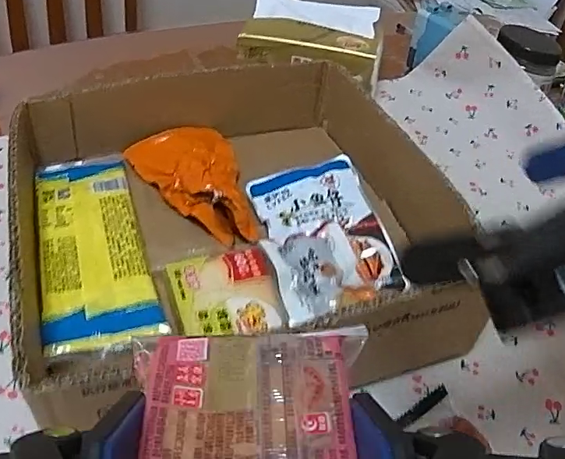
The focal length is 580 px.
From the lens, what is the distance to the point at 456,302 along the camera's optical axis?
0.288m

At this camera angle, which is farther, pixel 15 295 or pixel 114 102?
pixel 114 102

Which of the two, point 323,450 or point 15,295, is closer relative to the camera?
point 323,450

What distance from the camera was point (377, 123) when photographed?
0.410 meters

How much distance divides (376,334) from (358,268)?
6.9 centimetres

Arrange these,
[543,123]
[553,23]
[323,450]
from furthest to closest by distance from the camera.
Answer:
[553,23] > [543,123] > [323,450]

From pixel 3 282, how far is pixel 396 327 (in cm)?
25.0

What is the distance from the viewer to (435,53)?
57.7cm

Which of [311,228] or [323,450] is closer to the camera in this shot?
[323,450]

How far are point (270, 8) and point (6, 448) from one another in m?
0.470

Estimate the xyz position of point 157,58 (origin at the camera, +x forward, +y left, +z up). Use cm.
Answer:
(59.8, 13.2, 18.6)

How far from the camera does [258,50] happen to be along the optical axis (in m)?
0.526

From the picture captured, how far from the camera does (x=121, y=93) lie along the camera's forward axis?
412 millimetres

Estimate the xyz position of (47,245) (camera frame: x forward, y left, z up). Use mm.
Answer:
(336, 143, -8)

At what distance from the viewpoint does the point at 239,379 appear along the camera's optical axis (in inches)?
5.86

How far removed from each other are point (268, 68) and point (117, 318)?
24.2cm

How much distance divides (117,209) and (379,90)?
1.068 feet

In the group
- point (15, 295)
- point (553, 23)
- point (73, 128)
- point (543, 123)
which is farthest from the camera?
point (553, 23)

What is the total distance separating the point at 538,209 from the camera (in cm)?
46.3

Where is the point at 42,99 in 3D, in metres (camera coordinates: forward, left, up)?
(0.387, 0.171, 0.096)

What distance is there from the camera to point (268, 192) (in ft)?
1.306

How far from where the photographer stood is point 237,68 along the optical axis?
1.433ft

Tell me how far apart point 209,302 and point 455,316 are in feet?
0.436
